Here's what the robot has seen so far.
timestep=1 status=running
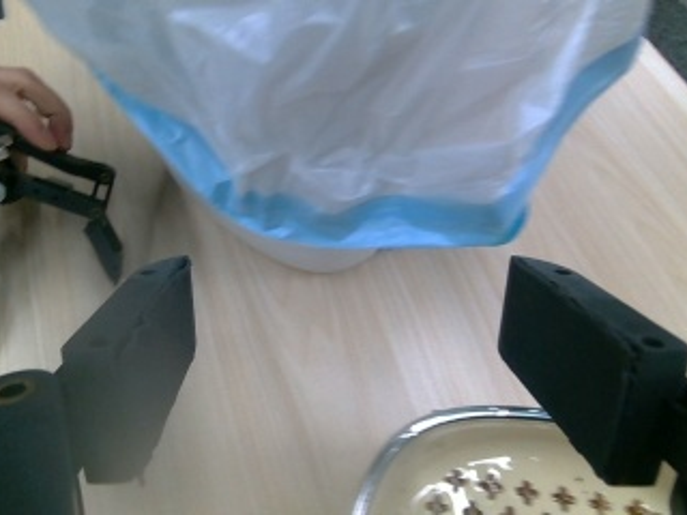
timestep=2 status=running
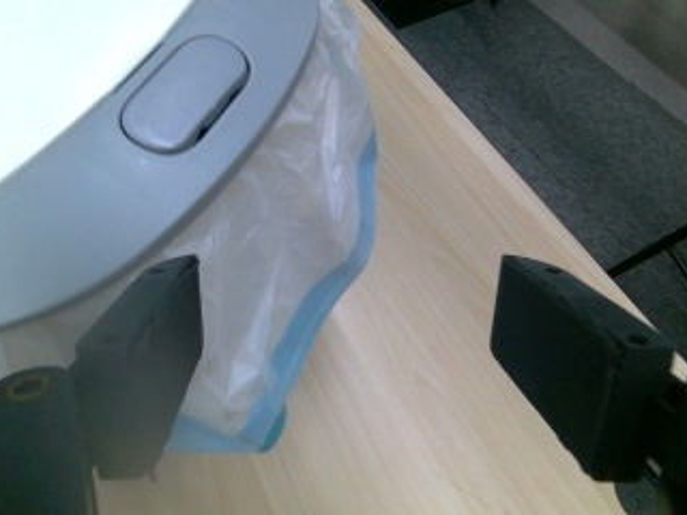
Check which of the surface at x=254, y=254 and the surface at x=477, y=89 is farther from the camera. the surface at x=477, y=89
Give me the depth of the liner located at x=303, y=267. ~0.175 metres
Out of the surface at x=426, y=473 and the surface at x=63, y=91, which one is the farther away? the surface at x=426, y=473
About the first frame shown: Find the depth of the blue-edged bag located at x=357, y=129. ~0.151 metres
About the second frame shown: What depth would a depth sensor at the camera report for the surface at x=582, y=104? ~1.378 metres
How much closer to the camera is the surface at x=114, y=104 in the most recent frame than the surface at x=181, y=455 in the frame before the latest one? 0.143 metres
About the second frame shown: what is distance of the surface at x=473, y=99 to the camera ~1.361 metres
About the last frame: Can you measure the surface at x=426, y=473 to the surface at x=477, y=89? ~1.281 metres
